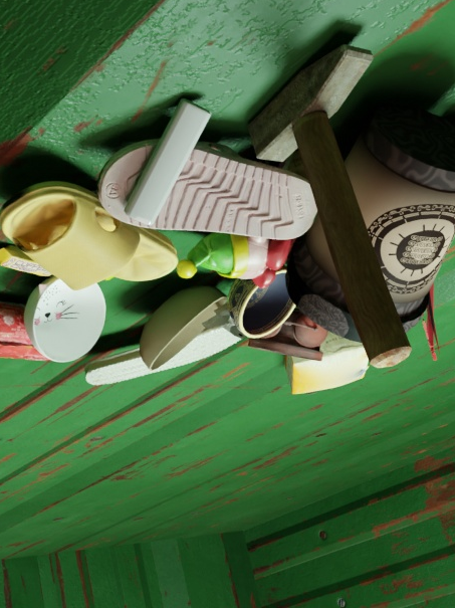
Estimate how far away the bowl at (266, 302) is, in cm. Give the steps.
Opposite edges: (230, 316), (295, 303)
True size across the line of sight ≈ 9.4 cm
Size in pixels = √((295 - 230)² + (316 - 303)²) = 66 px
Focal length ≈ 920 px
Distance = focal length · true size / size in pixels = 920 · 9.4 / 66 = 131.0 cm
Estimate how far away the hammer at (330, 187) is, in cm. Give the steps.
Opposite edges: (336, 47), (376, 368)
True size across the line of sight ≈ 30.0 cm
Size in pixels = √((376 - 336)² + (368 - 47)²) = 323 px
Distance = focal length · true size / size in pixels = 920 · 30.0 / 323 = 85.4 cm
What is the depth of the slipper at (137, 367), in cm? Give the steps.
Opposite edges: (85, 377), (239, 336)
True size across the line of sight ≈ 24.9 cm
Size in pixels = √((239 - 85)² + (377 - 336)²) = 159 px
Distance = focal length · true size / size in pixels = 920 · 24.9 / 159 = 144.1 cm
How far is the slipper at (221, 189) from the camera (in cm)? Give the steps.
Opposite edges: (98, 179), (314, 198)
True size across the line of sight ≈ 22.9 cm
Size in pixels = √((314 - 98)² + (198 - 179)²) = 217 px
Distance = focal length · true size / size in pixels = 920 · 22.9 / 217 = 97.1 cm
